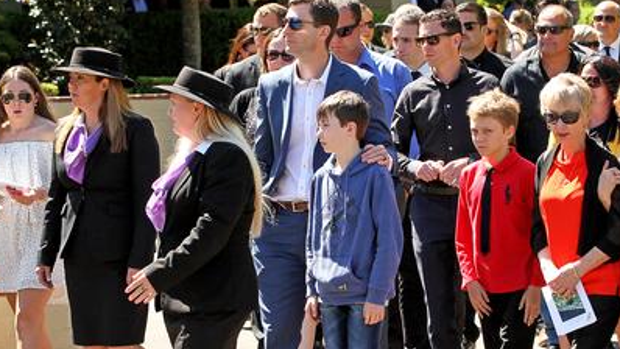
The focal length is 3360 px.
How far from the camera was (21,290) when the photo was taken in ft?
55.1

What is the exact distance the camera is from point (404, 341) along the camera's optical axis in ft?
67.1

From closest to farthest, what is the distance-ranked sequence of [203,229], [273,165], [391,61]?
[203,229] < [273,165] < [391,61]

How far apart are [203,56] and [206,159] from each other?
35.5 metres

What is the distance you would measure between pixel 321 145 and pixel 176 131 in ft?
5.39

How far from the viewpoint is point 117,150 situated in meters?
15.2

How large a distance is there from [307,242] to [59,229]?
1.21 m

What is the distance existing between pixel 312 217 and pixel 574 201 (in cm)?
119

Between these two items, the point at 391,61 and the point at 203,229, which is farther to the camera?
the point at 391,61

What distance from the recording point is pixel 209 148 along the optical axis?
1355cm

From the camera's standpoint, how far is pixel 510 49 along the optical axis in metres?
31.2

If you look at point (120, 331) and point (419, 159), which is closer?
point (120, 331)

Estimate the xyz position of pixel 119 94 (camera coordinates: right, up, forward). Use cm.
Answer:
(-88, 37, 1555)

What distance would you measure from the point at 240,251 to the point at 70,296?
1809 millimetres

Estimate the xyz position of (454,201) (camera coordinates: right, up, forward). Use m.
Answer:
(0.78, -0.15, 18.07)

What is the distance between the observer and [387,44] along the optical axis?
89.4 ft

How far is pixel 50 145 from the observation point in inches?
682

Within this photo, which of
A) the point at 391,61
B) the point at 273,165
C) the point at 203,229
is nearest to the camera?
the point at 203,229

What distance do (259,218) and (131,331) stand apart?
1.58m

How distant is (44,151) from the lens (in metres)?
17.2

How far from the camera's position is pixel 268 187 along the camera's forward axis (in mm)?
15716

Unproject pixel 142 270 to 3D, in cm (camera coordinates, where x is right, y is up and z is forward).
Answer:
(-70, -40, 1398)

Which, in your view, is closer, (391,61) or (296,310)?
(296,310)
